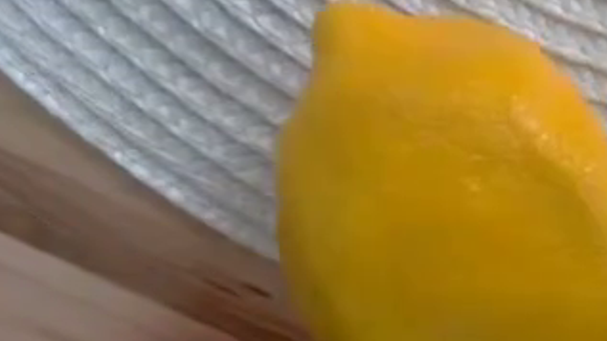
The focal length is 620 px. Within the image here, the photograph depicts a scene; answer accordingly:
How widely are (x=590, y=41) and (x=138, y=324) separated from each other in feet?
0.335

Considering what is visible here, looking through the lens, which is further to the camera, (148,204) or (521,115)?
(148,204)

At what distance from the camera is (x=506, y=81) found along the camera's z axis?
7.4 cm

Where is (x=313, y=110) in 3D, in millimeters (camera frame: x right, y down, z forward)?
(2, -8, 84)

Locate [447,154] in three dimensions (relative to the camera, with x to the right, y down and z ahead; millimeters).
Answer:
(17, -2, 74)

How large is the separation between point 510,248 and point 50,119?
0.286ft

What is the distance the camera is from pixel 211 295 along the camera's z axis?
12.7cm

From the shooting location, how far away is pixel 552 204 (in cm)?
7.3

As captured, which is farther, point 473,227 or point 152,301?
point 152,301

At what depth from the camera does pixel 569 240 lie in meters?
0.073

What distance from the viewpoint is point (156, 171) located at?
0.399 ft

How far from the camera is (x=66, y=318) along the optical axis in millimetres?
135

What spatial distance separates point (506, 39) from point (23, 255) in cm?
10.1

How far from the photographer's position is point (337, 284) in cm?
8.0

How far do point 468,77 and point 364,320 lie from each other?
33 mm

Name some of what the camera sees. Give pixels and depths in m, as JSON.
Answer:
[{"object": "lemon", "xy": [464, 234], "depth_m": 0.075}]

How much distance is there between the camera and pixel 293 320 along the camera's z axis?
0.126m
